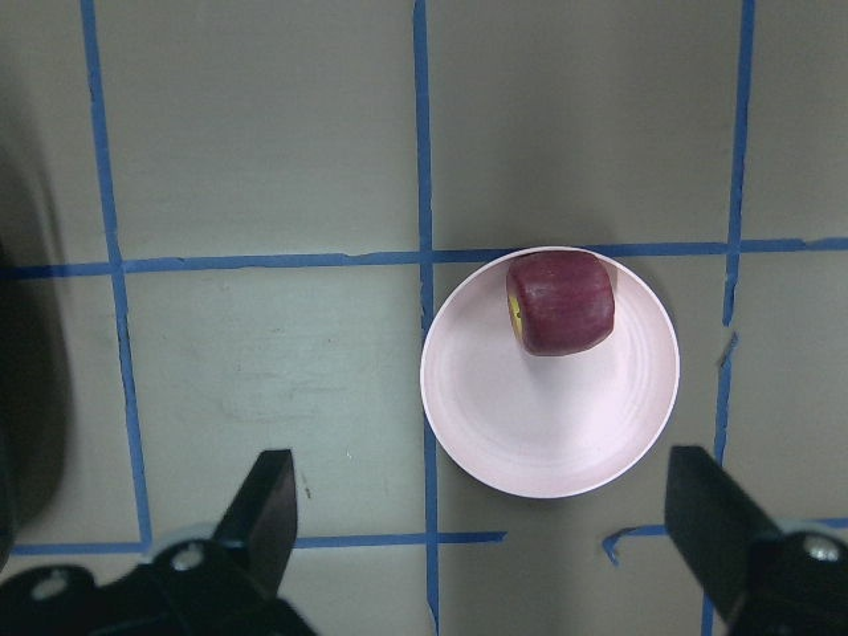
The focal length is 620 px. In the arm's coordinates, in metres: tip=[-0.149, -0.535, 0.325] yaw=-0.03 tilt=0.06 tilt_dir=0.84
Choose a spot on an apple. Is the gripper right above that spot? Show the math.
Apple: pixel (561, 301)
Spot straight below the gripper: (443, 302)
Error right in the image ≈ 0.077 m
Error up in the image ≈ 0.006 m
Image right, in the arm's axes = (cos(yaw), sin(yaw)) = (cos(-0.03), sin(-0.03)) = (1.000, -0.030)
Image up, in the arm's axes = (-sin(yaw), cos(yaw)) = (0.030, 1.000)
Move = error right × image right + error up × image up = 0.077 × (1.000, -0.030) + 0.006 × (0.030, 1.000) = (0.077, 0.004) m
New position = tip + move = (-0.149, -0.535) + (0.077, 0.004) = (-0.072, -0.531) m
Distance to move = √(0.077² + 0.004²) = 0.077 m
Lined up (within 0.02 m)? 0.077 ≥ 0.02, so no
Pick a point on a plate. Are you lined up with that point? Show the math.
Plate: pixel (539, 427)
Spot straight below the gripper: (443, 302)
Error right in the image ≈ 0.078 m
Error up in the image ≈ -0.108 m
Image right, in the arm's axes = (cos(yaw), sin(yaw)) = (cos(-0.03), sin(-0.03)) = (1.000, -0.030)
Image up, in the arm's axes = (-sin(yaw), cos(yaw)) = (0.030, 1.000)
Move = error right × image right + error up × image up = 0.078 × (1.000, -0.030) + (-0.108) × (0.030, 1.000) = (0.075, -0.110) m
New position = tip + move = (-0.149, -0.535) + (0.075, -0.110) = (-0.074, -0.645) m
Distance to move = √(0.075² + (-0.110)²) = 0.133 m
Lined up (within 0.02 m)? 0.133 ≥ 0.02, so no
